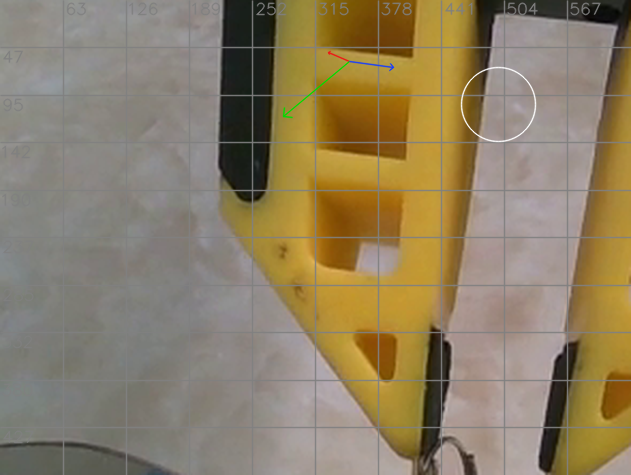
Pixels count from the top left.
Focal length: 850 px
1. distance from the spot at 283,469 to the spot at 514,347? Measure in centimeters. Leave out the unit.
9.7
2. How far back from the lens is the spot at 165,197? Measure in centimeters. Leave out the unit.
38.2
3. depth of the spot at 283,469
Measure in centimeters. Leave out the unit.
27.3
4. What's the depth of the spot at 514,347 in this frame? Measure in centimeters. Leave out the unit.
30.6
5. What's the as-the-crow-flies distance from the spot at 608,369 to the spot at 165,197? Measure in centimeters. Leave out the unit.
31.1
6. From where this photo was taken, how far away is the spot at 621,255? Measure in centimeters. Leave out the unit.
8.5
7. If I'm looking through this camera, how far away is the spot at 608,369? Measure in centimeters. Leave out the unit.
8.8
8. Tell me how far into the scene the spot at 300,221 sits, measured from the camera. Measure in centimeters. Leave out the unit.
9.5
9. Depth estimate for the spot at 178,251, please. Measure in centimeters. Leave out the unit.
35.4
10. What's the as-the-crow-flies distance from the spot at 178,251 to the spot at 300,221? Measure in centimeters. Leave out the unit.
26.5
